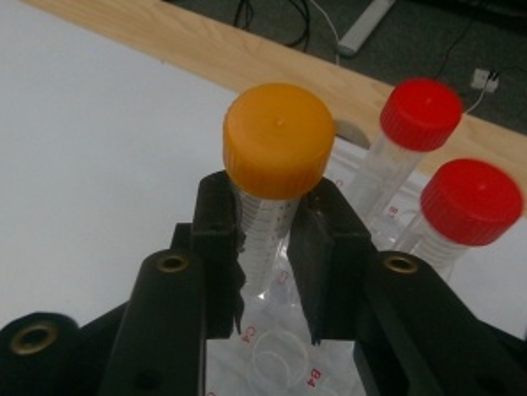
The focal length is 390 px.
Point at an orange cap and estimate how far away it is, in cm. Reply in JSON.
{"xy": [280, 128], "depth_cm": 5.8}
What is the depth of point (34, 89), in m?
0.30
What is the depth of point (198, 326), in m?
0.06
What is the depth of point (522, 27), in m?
1.38
